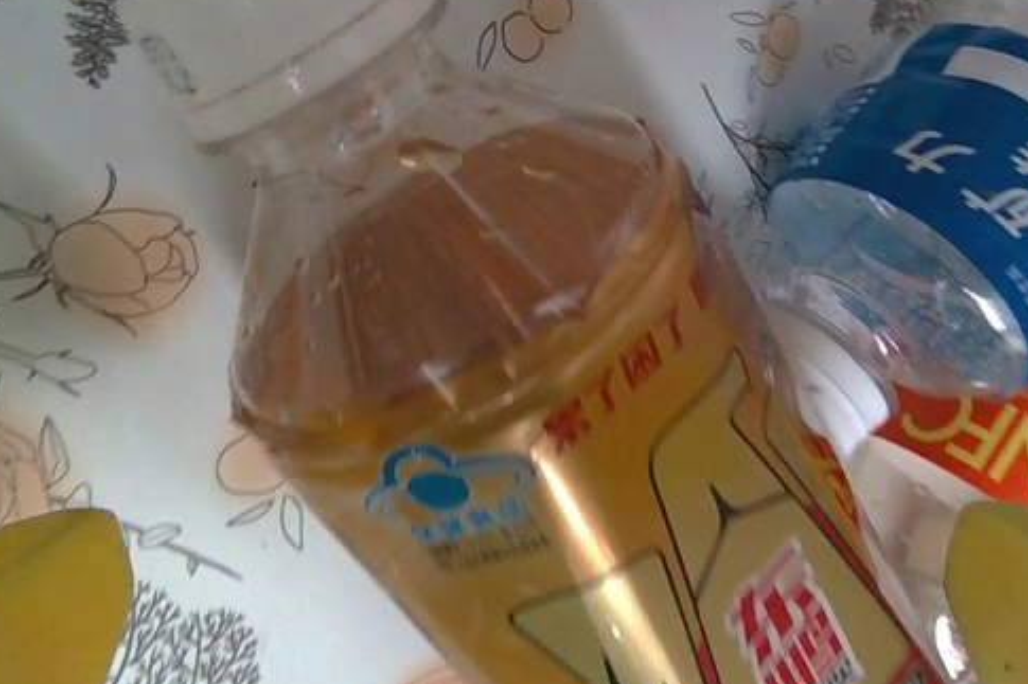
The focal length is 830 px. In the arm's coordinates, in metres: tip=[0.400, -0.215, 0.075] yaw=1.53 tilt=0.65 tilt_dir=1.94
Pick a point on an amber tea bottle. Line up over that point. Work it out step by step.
Amber tea bottle: at (505, 367)
Going straight down, the gripper lands at: (536, 544)
Gap right in the image ≈ -0.007 m
Gap up in the image ≈ 0.025 m
Image right, in the arm's axes = (cos(yaw), sin(yaw)) = (cos(1.53), sin(1.53)) = (0.041, 0.999)
Image up, in the arm's axes = (-sin(yaw), cos(yaw)) = (-0.999, 0.041)
Move = gap right × image right + gap up × image up = -0.007 × (0.041, 0.999) + 0.025 × (-0.999, 0.041) = (-0.025, -0.006) m
Target = tip + move = (0.400, -0.215) + (-0.025, -0.006) = (0.375, -0.221) m
Distance to move = √((-0.025)² + (-0.006)²) = 0.026 m
Lined up before the move (within 0.02 m)? 0.026 ≥ 0.02, so no
